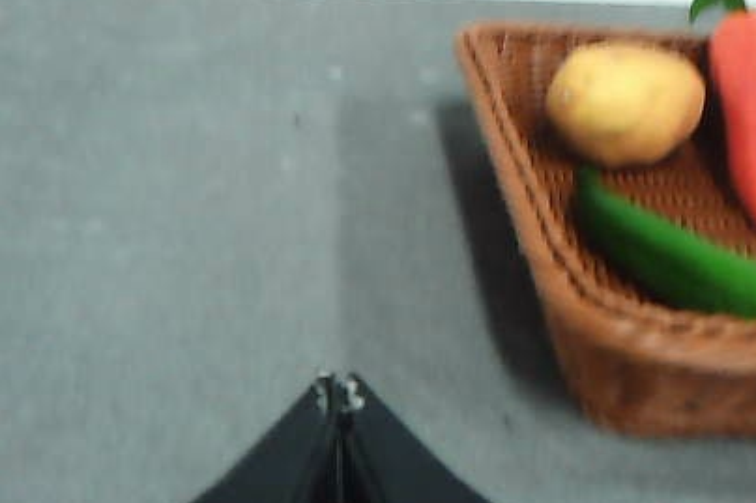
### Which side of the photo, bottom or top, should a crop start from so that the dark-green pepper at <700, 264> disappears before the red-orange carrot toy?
Bottom.

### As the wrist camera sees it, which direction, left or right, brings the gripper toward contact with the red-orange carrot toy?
Right.

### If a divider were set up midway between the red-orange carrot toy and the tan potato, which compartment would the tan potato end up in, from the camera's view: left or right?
Left.

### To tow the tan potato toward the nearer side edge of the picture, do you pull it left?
No.

